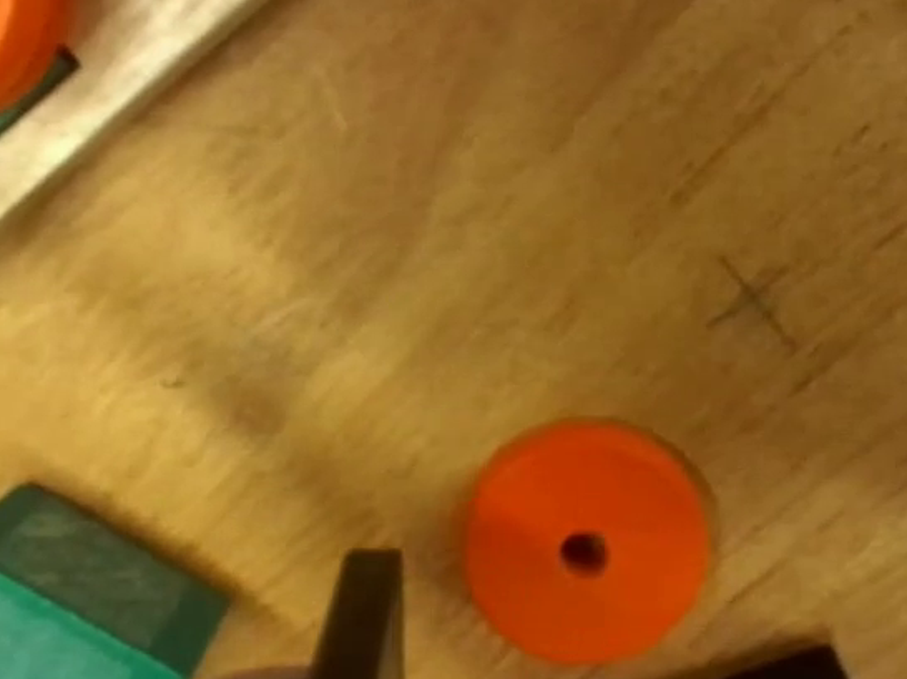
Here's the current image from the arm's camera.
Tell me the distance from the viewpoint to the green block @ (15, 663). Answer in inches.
6.3 inches.
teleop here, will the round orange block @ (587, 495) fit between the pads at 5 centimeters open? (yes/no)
Yes.
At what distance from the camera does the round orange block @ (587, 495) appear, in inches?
6.6 inches.
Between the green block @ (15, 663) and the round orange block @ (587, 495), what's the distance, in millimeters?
79 millimeters.
